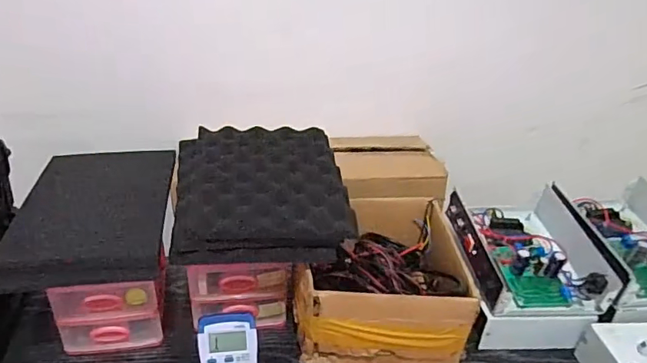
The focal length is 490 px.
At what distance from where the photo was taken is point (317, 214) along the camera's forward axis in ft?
1.89

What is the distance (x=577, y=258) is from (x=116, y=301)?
2.013 feet

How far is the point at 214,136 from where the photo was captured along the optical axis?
0.73m

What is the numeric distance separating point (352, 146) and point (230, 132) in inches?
17.64

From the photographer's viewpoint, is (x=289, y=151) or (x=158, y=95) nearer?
(x=289, y=151)

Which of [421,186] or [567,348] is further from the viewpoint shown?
[421,186]

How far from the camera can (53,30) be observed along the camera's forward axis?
4.086 feet

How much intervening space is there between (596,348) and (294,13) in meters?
1.15

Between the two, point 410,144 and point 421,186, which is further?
point 410,144

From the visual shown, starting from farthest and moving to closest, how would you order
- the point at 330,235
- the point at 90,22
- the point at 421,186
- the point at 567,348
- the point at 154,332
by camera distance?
the point at 90,22, the point at 421,186, the point at 567,348, the point at 154,332, the point at 330,235

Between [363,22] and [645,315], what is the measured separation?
0.97m

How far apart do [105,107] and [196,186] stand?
0.89 meters

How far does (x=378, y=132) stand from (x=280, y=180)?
0.86 metres

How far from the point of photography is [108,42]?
1.34 m

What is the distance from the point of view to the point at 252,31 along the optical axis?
1.49 metres

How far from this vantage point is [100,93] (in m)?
1.34

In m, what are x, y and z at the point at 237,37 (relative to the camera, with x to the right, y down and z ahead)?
(-0.266, -0.439, 1.487)

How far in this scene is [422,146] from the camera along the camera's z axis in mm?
1151

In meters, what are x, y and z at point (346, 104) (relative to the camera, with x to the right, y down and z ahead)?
(0.061, -0.228, 1.492)

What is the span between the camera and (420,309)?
58.6 cm

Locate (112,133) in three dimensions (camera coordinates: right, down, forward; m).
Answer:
(-0.617, -0.143, 1.375)

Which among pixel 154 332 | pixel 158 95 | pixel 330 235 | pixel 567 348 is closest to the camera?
pixel 330 235

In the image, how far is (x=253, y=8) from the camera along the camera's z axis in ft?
4.78
